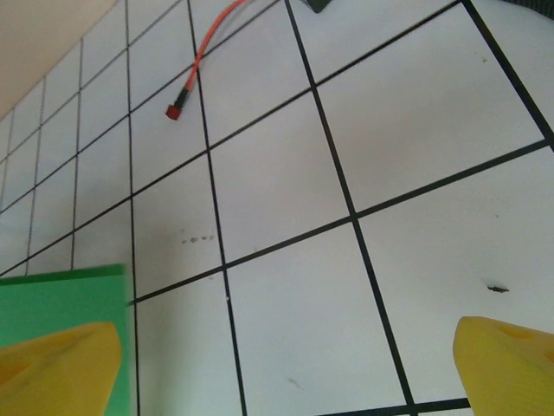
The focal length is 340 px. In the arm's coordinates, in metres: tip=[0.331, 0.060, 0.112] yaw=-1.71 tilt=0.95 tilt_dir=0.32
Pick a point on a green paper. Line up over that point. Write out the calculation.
Green paper: pixel (41, 305)
Spot straight below the gripper: (390, 335)
Error right in the image ≈ -0.164 m
Error up in the image ≈ 0.017 m
Image right, in the arm's axes = (cos(yaw), sin(yaw)) = (cos(-1.71), sin(-1.71)) = (-0.139, -0.990)
Image up, in the arm's axes = (-sin(yaw), cos(yaw)) = (0.990, -0.139)
Move = error right × image right + error up × image up = -0.164 × (-0.139, -0.990) + 0.017 × (0.990, -0.139) = (0.040, 0.160) m
New position = tip + move = (0.331, 0.060) + (0.040, 0.160) = (0.371, 0.220) m
Distance to move = √(0.040² + 0.160²) = 0.165 m
Already lined up (within 0.02 m)? 0.165 ≥ 0.02, so no
